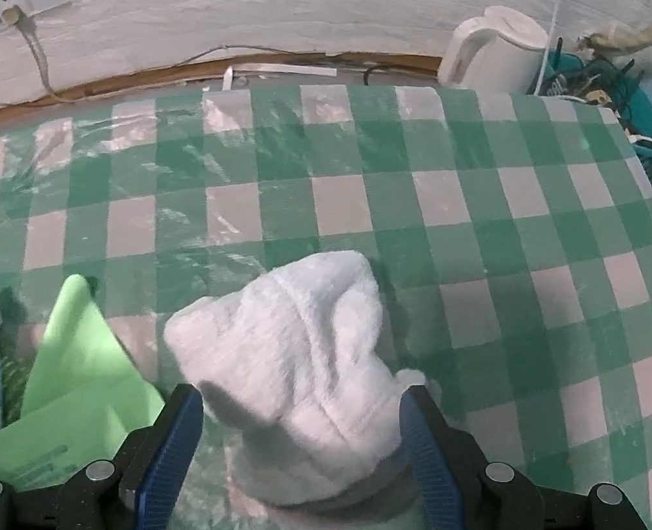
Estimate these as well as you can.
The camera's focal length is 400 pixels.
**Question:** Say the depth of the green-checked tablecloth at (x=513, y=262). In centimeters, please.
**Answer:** 21.5 centimeters

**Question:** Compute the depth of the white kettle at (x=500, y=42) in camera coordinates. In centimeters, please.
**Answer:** 51.7 centimeters

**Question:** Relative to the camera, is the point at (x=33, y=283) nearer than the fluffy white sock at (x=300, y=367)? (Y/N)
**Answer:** N

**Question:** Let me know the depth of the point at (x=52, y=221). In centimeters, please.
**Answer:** 20.0 centimeters

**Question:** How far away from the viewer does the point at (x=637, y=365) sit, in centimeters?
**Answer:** 18.7 centimeters

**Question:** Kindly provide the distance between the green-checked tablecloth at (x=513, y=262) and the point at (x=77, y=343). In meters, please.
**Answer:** 0.246 meters

